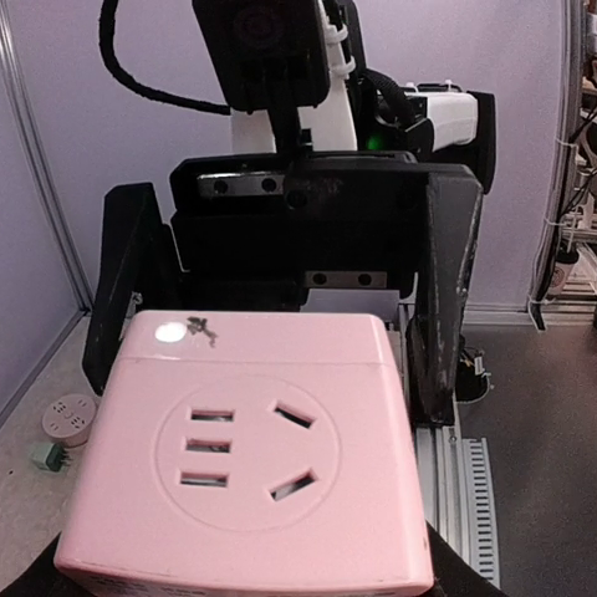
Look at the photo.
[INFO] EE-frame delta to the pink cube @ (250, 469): 1 millimetre right, then 36 millimetres up, then 17 millimetres back
